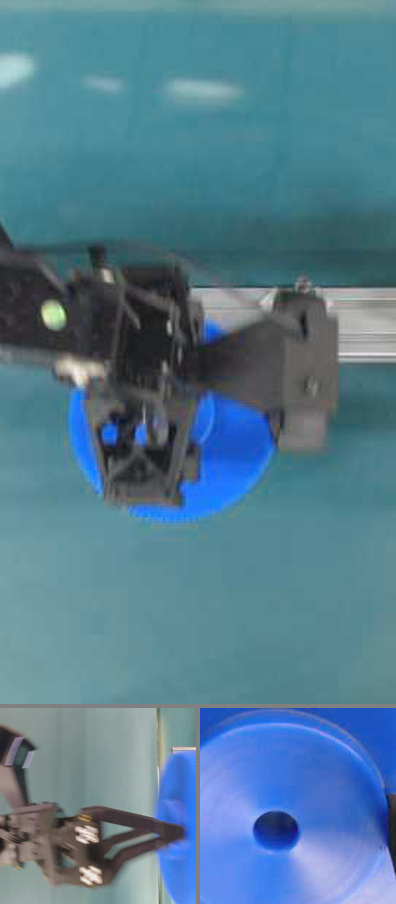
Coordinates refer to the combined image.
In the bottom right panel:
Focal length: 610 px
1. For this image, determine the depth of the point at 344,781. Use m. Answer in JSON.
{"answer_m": 0.16}
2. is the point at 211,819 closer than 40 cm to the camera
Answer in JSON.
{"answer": true}
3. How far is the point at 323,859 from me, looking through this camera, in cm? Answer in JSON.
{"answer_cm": 17}
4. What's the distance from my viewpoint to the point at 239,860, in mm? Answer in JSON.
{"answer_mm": 166}
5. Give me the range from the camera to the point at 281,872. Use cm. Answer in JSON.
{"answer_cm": 17}
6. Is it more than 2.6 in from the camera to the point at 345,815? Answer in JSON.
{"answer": true}
